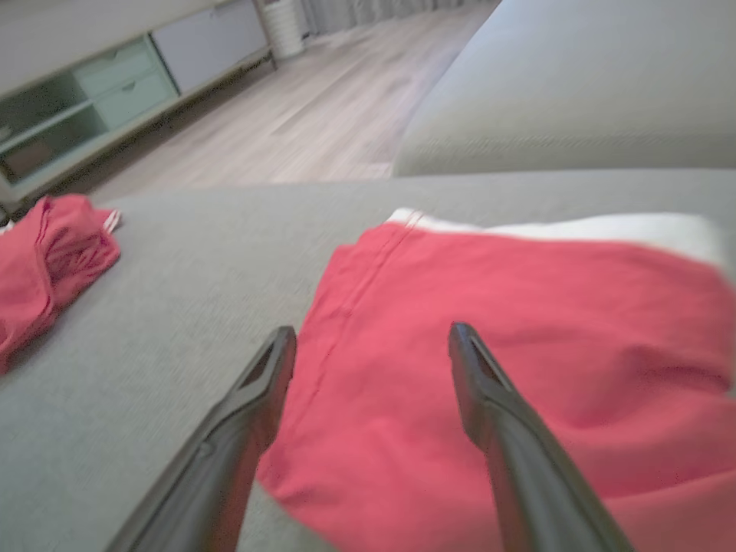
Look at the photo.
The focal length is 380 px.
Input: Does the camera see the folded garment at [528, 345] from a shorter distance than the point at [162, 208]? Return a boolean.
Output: true
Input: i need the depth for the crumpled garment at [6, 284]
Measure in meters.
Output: 0.293
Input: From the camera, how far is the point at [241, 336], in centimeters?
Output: 22.8
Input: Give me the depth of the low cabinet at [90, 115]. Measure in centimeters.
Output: 183.1
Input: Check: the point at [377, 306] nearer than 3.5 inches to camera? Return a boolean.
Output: false
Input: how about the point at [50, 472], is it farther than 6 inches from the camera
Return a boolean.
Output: true
